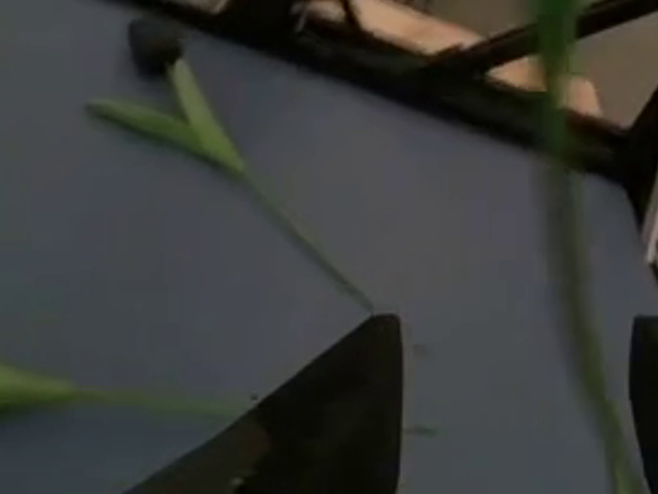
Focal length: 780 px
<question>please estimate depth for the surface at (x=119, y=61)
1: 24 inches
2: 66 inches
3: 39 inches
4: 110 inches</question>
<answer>1</answer>
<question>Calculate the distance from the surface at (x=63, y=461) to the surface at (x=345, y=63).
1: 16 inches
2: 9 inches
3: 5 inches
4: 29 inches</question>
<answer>1</answer>
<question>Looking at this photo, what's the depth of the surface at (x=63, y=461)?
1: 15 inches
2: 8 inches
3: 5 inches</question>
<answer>1</answer>
